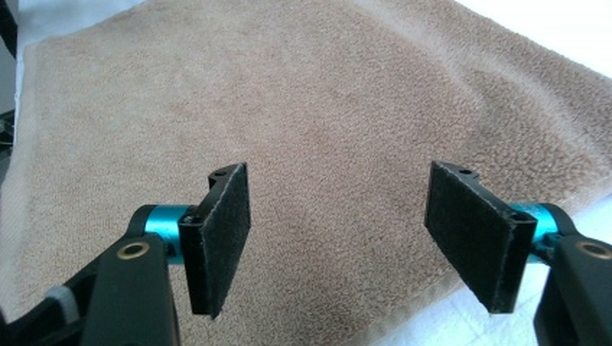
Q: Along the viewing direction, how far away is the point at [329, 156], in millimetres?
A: approximately 187 millimeters
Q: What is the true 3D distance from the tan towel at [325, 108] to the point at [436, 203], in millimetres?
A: approximately 127 millimeters
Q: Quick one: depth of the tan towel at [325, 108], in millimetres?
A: approximately 208 millimeters
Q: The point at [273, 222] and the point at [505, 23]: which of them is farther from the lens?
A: the point at [505, 23]
